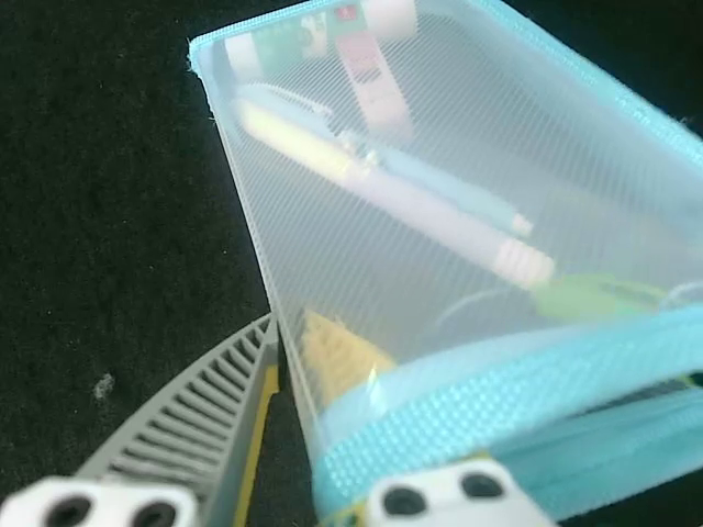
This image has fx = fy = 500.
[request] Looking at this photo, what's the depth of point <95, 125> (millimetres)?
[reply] 315 mm
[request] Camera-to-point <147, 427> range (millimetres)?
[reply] 85 mm
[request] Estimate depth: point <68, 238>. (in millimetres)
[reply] 307 mm
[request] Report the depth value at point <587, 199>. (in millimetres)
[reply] 186 mm
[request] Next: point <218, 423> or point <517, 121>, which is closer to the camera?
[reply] Point <218, 423>
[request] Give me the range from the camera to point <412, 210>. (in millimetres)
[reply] 196 mm
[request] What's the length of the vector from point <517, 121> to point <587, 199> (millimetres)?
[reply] 44 mm
